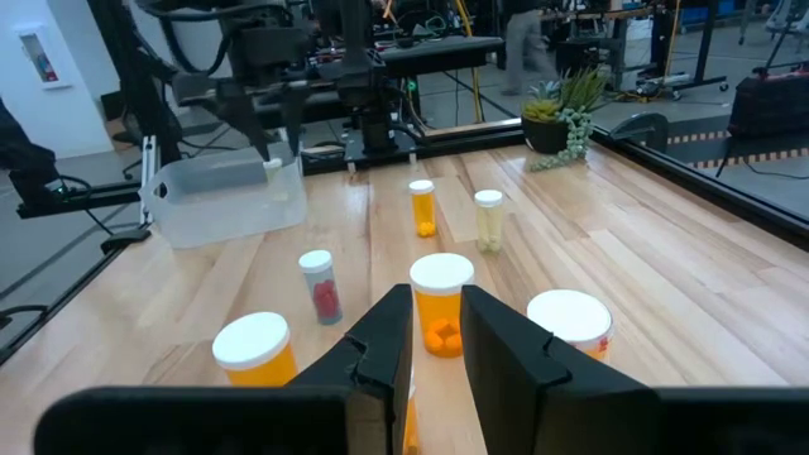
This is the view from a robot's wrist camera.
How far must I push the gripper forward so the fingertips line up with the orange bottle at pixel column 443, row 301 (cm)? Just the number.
14.8
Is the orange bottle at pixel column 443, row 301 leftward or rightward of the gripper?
right
